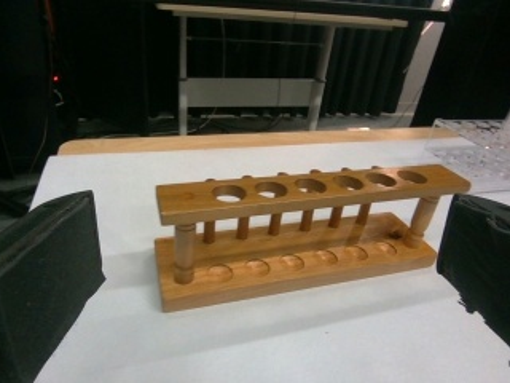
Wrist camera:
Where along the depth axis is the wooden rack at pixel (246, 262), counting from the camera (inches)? 10.8
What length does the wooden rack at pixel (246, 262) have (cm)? 23.0
